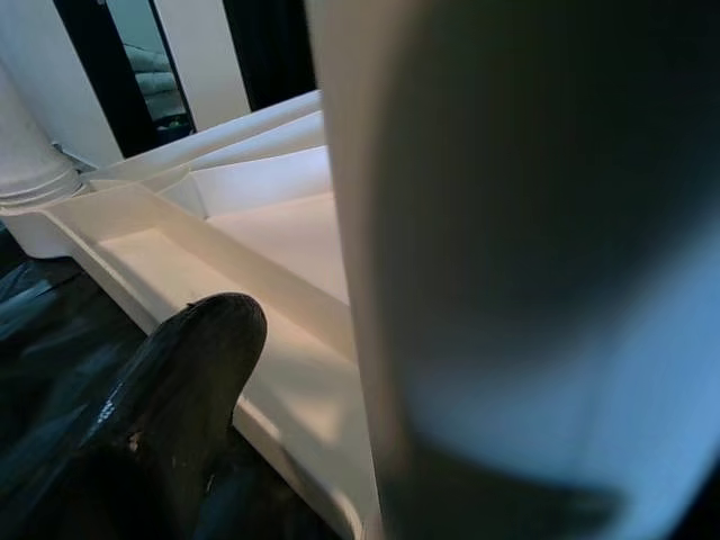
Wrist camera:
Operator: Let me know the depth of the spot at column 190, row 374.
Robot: 7.1 cm.
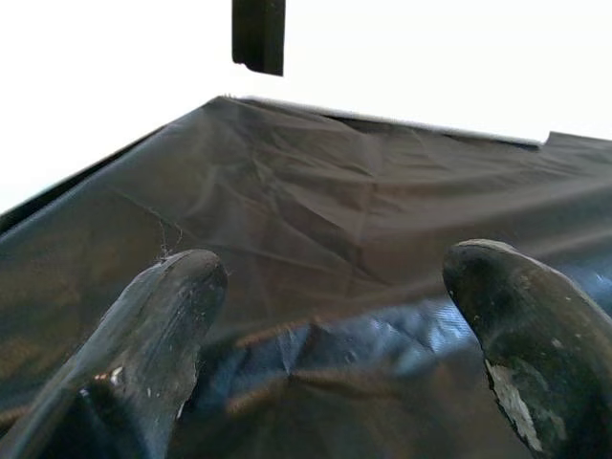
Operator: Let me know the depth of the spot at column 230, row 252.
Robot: 20.3 cm.
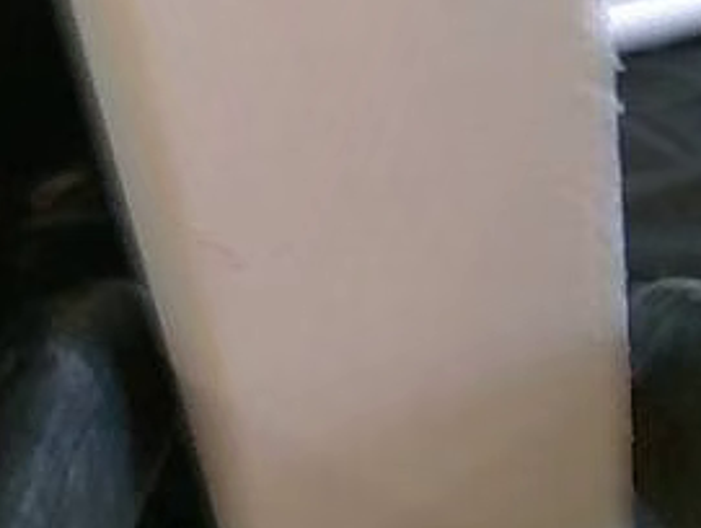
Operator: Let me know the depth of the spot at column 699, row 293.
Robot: 8.5 cm.
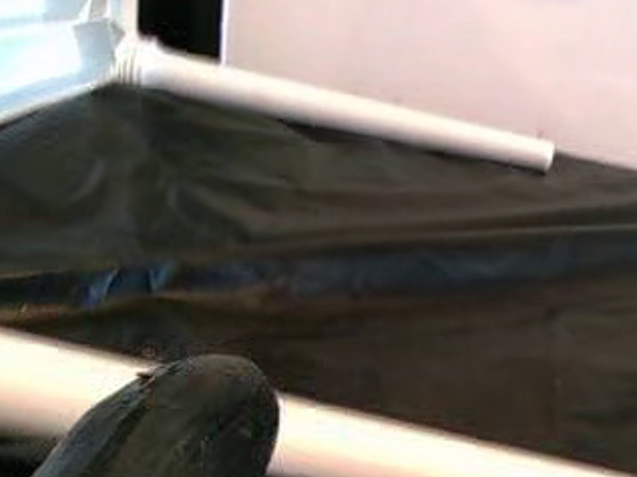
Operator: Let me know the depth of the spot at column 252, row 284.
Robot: 40.7 cm.
